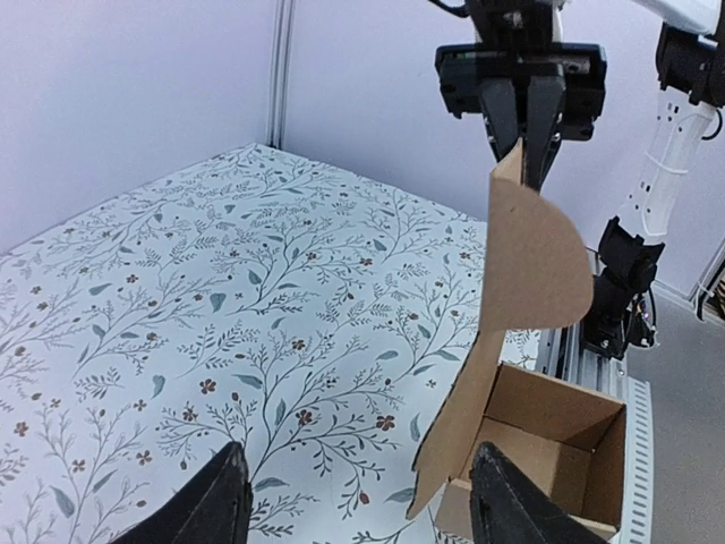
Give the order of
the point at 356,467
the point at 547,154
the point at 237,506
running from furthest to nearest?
the point at 356,467, the point at 547,154, the point at 237,506

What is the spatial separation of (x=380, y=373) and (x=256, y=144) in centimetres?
67.7

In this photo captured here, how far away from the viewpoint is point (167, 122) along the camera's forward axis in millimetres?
633

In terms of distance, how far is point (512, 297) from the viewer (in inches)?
4.79

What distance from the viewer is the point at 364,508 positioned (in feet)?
0.860

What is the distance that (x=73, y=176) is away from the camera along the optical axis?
0.500m

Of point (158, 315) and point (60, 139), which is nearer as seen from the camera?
point (158, 315)

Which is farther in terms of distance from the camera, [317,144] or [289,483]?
[317,144]

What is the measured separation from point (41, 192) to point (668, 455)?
3.038 feet

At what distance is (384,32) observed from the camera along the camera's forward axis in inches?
26.66

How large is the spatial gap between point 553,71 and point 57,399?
0.471m

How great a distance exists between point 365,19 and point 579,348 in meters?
0.711

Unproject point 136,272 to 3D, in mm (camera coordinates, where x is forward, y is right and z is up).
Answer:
(444, -289, -9)

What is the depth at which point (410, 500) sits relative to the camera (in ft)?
0.890

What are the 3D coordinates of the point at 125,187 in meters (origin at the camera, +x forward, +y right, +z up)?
(0.605, -0.426, 0.142)

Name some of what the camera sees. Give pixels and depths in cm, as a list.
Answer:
- tray (548, 448): 26.0 cm
- lid (534, 261): 11.4 cm

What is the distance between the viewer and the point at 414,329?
43.8cm

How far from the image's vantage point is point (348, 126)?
81.4 cm
